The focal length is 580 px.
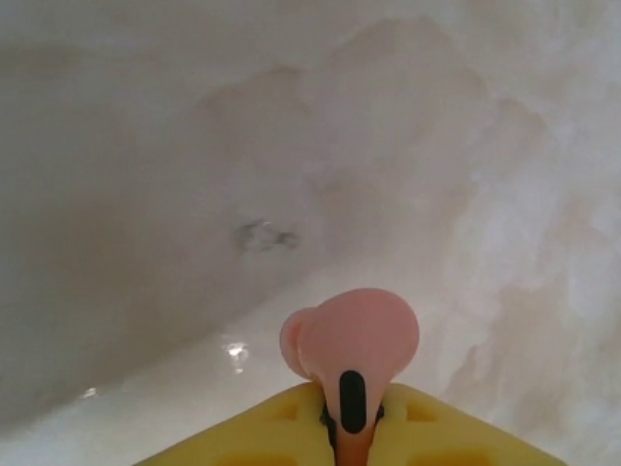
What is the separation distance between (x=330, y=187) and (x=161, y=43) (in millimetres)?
42

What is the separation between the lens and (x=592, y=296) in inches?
6.77

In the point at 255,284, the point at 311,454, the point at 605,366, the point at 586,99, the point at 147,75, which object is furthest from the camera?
the point at 605,366

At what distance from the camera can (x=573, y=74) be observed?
0.459ft

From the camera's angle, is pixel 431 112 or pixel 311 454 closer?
pixel 311 454

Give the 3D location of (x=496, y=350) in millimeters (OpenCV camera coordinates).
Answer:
(50, 32, 155)

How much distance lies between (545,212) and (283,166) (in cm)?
7.9

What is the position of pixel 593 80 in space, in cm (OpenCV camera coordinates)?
(7.4, -4.0, 14.4)

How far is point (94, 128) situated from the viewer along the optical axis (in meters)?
0.090

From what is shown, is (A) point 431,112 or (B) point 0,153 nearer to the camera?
(B) point 0,153

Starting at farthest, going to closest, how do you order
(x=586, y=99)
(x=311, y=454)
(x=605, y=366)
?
(x=605, y=366)
(x=586, y=99)
(x=311, y=454)

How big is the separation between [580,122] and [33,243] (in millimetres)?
130

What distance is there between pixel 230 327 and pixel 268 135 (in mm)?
37

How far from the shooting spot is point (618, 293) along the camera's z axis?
0.179 metres

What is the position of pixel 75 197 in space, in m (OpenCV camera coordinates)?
(-0.036, -0.006, 0.092)

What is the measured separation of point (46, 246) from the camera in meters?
0.092

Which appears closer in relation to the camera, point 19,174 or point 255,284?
point 19,174

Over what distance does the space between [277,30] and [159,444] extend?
7.9 cm

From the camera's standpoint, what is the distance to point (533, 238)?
0.492ft

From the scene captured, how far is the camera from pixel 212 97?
9.7 centimetres

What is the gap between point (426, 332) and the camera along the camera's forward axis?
0.140 metres

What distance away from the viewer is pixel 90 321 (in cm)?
9.9

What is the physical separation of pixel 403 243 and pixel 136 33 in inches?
2.75
